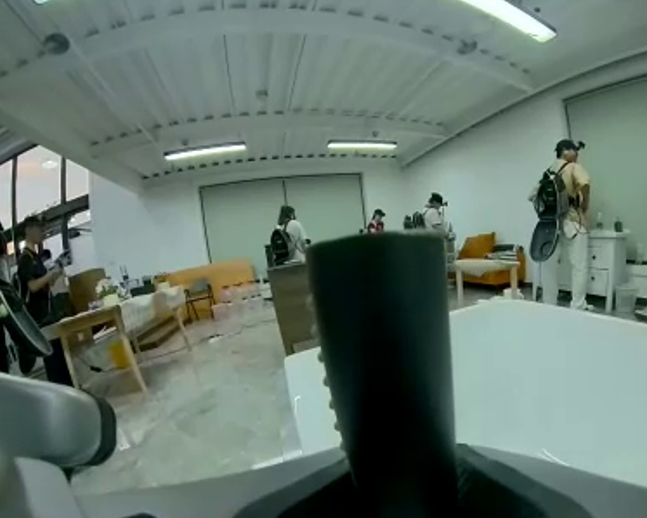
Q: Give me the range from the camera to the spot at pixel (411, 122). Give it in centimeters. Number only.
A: 427.5
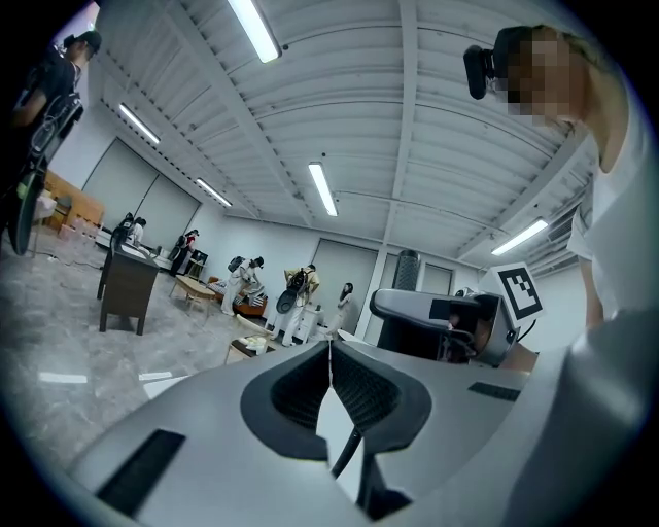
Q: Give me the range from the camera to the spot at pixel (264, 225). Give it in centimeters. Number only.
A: 457.6
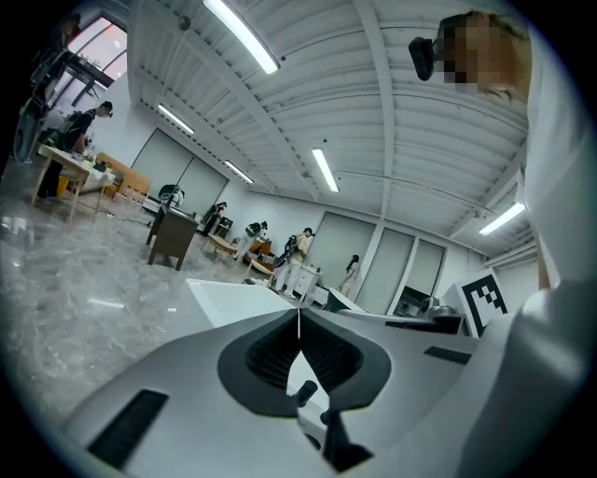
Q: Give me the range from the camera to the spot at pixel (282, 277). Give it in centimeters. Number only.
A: 317.2
